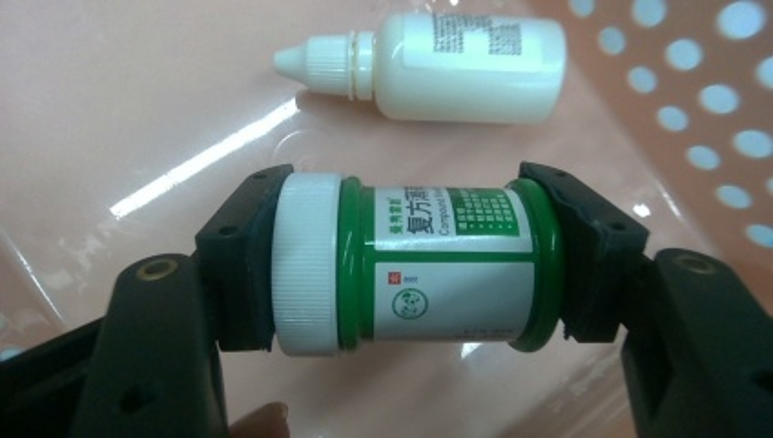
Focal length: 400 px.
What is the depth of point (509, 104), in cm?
11.7
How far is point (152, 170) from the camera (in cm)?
13.5
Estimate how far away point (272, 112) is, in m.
0.137
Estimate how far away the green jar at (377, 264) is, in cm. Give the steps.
Real size ≈ 5.0 cm
Edge pixels: (272, 264), (562, 264)
Size in pixels = 562 - 272 = 290 px
Depth = focal length × real size / size in pixels = 400 × 5.0 / 290 = 6.9 cm
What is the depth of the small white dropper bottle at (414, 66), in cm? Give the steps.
Real size ≈ 8.4 cm
Edge pixels: (274, 61), (563, 72)
Size in pixels = √((563 - 274)² + (72 - 61)²) = 289 px
Depth = focal length × real size / size in pixels = 400 × 8.4 / 289 = 11.6 cm
